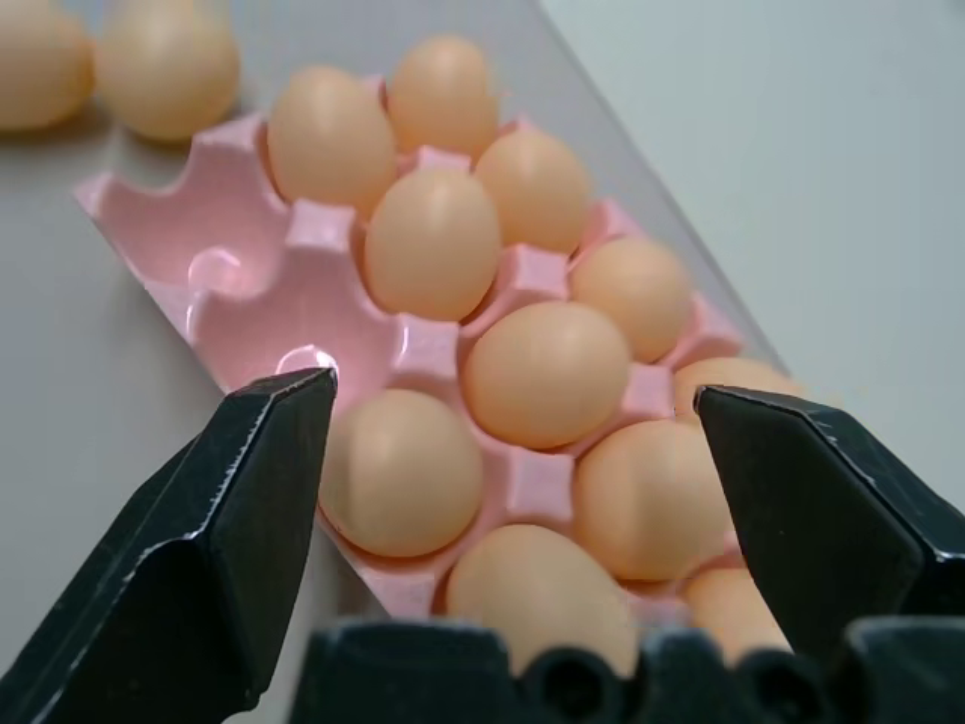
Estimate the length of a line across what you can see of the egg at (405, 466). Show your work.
True size ≈ 3.6 cm
Endpoints: (389, 557), (419, 393)
Size in pixels = √((419 − 389)² + (557 − 393)²) = 167 px
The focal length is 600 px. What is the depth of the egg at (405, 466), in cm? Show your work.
Depth = focal length × true size ÷ size in pixels = 600 × 3.6 ÷ 167 = 12.9 cm
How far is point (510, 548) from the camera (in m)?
0.130
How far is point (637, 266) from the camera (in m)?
0.175
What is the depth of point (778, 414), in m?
0.079
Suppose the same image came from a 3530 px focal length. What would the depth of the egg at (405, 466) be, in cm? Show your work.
Depth = focal length × true size ÷ size in pixels = 3530 × 3.6 ÷ 167 = 76.1 cm
